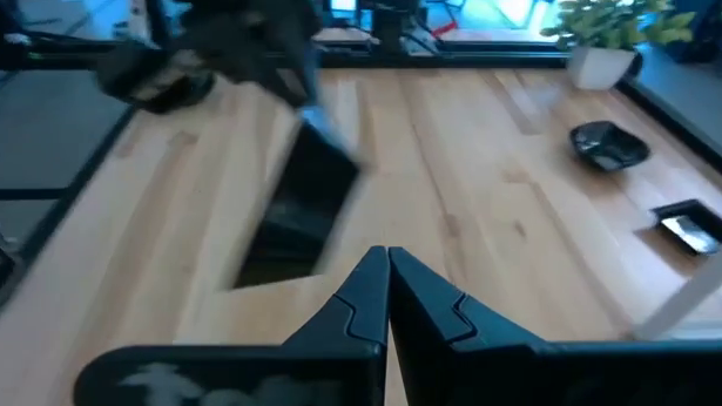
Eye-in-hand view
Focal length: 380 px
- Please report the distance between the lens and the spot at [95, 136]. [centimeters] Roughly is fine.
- 49 centimeters.
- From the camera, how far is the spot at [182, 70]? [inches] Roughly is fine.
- 9 inches.
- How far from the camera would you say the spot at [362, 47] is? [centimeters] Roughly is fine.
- 65 centimeters.
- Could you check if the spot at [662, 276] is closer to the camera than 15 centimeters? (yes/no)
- No.
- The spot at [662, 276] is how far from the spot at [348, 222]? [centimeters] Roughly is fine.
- 29 centimeters.
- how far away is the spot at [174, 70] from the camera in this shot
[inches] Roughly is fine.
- 9 inches.
